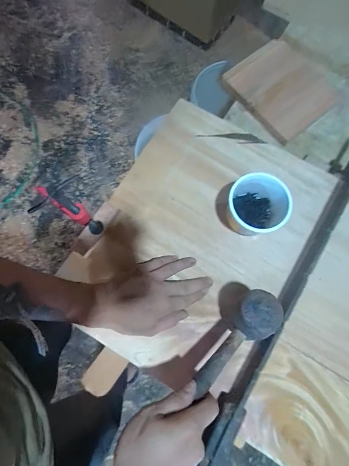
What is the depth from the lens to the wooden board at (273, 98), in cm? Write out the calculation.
Edge pixels: (250, 54), (316, 121)
Actual size across the view ≈ 20.4 cm
Size in the image = √((316 − 250)² + (121 − 54)²) = 94 px
Focal length ≈ 280 px
Depth = focal length × actual size ÷ size in the image = 280 × 20.4 ÷ 94 = 60.8 cm
